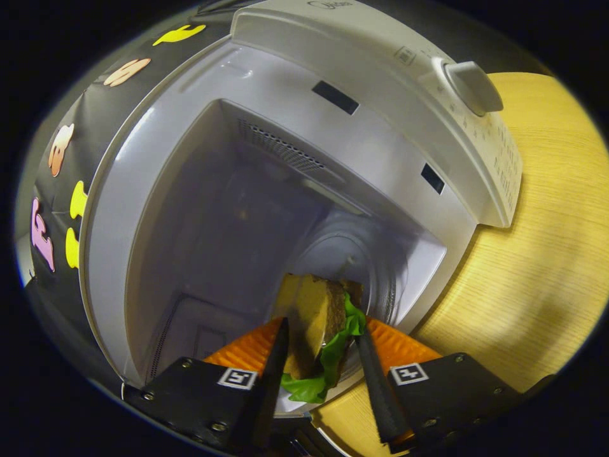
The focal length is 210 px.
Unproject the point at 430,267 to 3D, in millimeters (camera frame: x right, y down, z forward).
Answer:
(87, 31, 123)

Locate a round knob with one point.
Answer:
[474, 85]

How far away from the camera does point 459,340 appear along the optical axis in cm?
10.2

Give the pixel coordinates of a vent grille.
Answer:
(282, 149)

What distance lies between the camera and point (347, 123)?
0.08 m

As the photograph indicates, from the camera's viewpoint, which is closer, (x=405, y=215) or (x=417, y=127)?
(x=417, y=127)

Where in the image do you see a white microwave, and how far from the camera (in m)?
(365, 121), 0.085 m

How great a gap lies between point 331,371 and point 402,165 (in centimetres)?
13.4

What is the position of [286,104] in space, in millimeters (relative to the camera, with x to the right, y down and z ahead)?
(-9, -63, 77)

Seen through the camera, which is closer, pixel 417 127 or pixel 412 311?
pixel 417 127

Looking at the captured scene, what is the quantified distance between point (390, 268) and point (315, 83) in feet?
0.48

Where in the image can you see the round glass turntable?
(353,254)

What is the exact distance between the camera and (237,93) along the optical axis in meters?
0.07

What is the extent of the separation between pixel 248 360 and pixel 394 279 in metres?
0.12

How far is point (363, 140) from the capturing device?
0.09 metres

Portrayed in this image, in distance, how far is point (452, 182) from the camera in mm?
103

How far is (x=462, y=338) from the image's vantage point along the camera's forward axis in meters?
0.10

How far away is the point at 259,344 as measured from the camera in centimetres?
9.2

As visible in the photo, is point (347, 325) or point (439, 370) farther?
point (347, 325)

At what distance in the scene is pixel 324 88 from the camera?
76 millimetres

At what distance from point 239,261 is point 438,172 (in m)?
0.28
